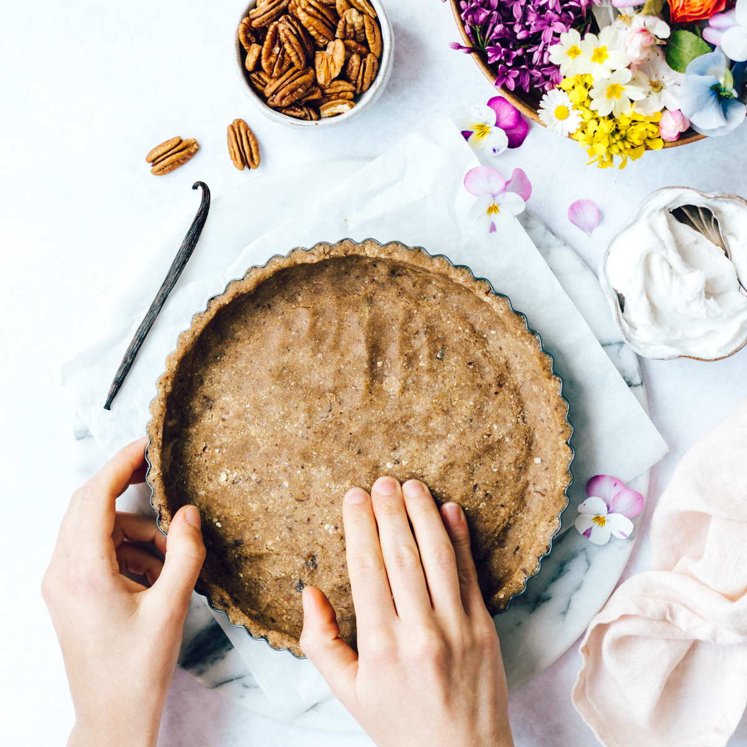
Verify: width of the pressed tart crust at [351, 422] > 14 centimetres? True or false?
True
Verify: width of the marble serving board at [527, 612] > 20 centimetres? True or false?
True
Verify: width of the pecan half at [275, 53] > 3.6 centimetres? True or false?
False
